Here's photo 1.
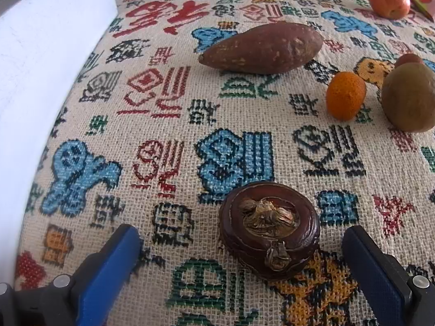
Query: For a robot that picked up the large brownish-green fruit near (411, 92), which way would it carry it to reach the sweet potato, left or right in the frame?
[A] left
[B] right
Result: [A] left
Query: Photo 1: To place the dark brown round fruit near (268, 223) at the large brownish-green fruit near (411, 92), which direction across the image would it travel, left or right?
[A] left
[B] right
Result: [B] right
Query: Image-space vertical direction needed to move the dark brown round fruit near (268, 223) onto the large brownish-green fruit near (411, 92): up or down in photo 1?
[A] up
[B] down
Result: [A] up
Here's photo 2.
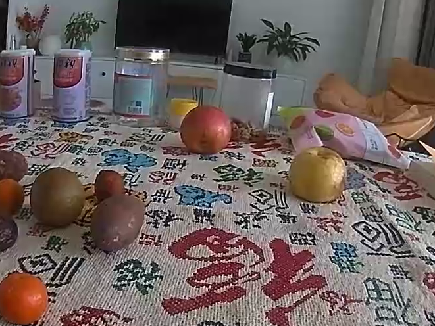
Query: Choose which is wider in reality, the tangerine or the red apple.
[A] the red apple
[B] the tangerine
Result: [A] the red apple
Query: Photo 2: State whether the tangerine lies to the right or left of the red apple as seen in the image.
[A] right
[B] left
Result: [B] left
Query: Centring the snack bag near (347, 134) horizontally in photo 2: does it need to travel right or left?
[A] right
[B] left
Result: [B] left
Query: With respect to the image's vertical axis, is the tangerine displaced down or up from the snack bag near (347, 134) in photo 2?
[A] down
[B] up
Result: [A] down
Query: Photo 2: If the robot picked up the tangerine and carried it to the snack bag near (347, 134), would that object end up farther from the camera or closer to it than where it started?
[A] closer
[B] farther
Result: [B] farther
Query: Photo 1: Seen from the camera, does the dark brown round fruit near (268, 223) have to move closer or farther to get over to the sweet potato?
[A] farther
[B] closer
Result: [A] farther
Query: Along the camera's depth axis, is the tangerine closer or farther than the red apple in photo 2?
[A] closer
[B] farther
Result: [A] closer
